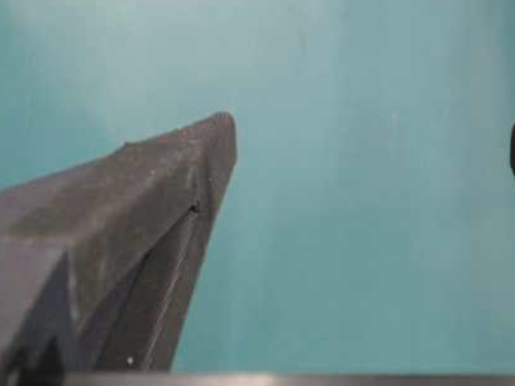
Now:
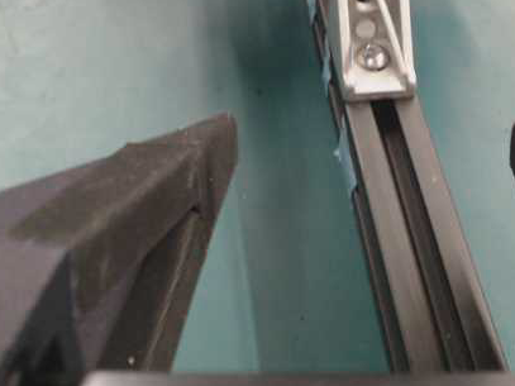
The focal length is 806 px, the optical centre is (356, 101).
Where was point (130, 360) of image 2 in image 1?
on the gripper
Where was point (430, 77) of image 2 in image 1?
out of view
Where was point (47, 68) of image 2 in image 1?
out of view
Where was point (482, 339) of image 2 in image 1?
out of view
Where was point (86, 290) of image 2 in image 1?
on the gripper
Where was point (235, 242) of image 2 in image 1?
out of view
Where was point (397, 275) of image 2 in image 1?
out of view
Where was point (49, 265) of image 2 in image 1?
on the gripper
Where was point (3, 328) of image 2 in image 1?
on the gripper
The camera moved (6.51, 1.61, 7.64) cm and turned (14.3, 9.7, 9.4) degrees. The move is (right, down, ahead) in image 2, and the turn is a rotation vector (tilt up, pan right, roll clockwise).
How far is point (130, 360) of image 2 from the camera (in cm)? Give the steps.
Same point in image 1: it moves with the camera, so can't triangulate
Depth ≈ 11.8 cm
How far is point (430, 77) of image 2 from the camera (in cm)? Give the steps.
Same point in image 1: out of view, so can't triangulate
Depth ≈ 26.9 cm
